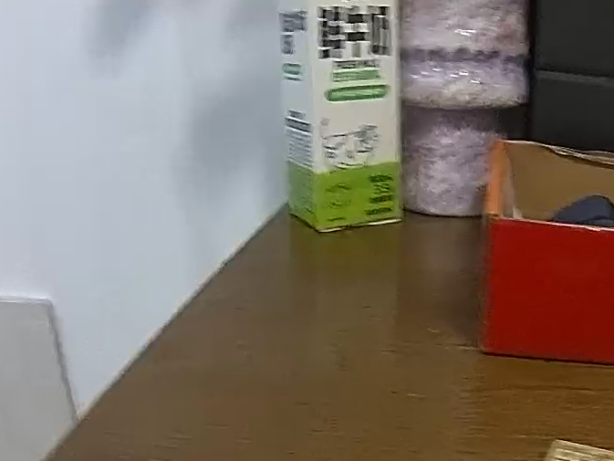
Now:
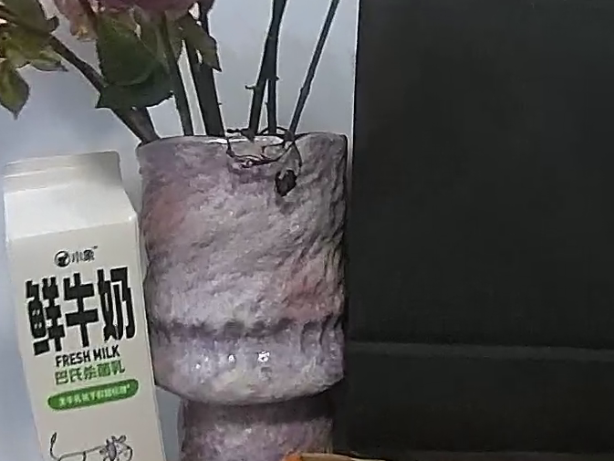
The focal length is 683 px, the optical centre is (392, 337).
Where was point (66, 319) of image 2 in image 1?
[345, 36]
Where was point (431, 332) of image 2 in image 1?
[591, 68]
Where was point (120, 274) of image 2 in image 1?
[383, 10]
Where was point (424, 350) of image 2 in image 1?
[586, 80]
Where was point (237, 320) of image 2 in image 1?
[465, 47]
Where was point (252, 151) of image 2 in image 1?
out of view
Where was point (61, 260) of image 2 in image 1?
out of view
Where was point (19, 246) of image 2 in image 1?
out of view
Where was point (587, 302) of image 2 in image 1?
out of view
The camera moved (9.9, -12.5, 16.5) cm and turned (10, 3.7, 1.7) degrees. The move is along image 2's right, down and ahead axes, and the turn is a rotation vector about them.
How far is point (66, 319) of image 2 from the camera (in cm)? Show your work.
Same point in image 1: (345, 36)
Lens distortion: too large to triangulate
Depth ≈ 32.6 cm
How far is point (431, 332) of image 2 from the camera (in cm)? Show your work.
Same point in image 1: (591, 68)
Lens distortion: too large to triangulate
Depth ≈ 37.2 cm
